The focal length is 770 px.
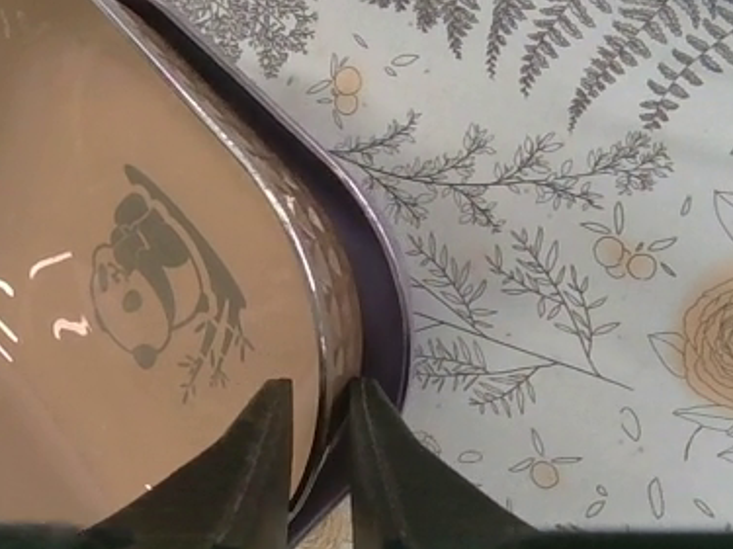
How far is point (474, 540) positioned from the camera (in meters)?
0.074

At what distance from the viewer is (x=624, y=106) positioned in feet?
0.767

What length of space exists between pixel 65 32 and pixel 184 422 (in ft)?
0.336

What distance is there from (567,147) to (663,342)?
6.6cm

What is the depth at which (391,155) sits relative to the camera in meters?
0.266

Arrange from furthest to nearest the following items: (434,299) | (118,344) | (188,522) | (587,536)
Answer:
(434,299) → (118,344) → (188,522) → (587,536)

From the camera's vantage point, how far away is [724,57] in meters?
0.222

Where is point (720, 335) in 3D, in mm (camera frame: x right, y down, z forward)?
(104, 18, 230)

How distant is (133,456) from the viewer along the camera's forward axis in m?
0.213

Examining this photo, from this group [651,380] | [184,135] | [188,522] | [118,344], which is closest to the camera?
[188,522]

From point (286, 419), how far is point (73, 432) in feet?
0.400

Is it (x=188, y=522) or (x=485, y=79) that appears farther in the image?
(x=485, y=79)

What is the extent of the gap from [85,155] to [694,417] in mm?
192

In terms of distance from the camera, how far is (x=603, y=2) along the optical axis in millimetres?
233

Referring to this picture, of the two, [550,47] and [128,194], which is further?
[550,47]

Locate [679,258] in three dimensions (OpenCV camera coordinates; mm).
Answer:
(93, -4, 232)

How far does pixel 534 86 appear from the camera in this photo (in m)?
0.244

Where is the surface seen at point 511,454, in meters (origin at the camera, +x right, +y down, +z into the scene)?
(0.049, 0.061, 0.261)

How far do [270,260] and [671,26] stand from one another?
139 mm

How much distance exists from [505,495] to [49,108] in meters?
0.188

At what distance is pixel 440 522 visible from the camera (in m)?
0.080

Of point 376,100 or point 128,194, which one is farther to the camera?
point 376,100

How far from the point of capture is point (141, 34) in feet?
0.512
